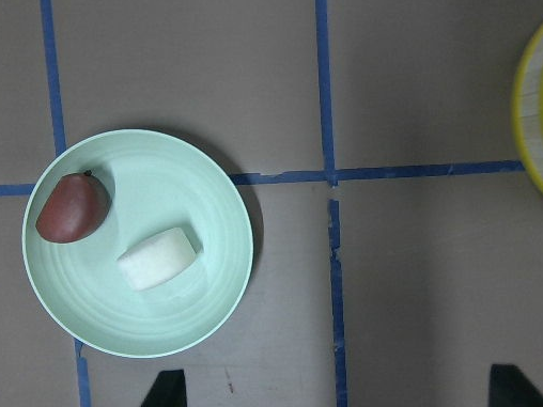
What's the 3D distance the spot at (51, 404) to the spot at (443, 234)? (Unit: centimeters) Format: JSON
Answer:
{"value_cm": 39.7}
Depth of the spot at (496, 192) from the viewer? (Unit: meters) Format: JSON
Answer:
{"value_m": 0.428}
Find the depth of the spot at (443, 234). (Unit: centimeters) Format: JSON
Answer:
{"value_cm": 43.5}
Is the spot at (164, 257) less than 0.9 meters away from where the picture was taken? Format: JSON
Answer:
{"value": true}
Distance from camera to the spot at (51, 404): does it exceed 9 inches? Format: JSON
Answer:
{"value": true}
